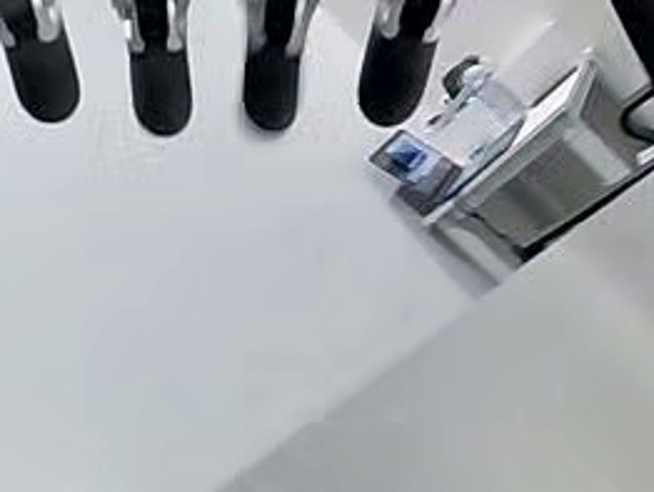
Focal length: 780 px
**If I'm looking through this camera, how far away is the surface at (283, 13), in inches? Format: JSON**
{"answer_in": 6.8}

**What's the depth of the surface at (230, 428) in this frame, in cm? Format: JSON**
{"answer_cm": 82.4}

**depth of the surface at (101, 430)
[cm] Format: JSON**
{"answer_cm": 75.2}

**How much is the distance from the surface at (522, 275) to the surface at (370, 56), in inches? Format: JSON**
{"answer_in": 18.0}

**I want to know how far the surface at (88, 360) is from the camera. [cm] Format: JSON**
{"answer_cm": 77.4}

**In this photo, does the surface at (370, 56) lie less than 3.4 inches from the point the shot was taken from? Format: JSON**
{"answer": false}

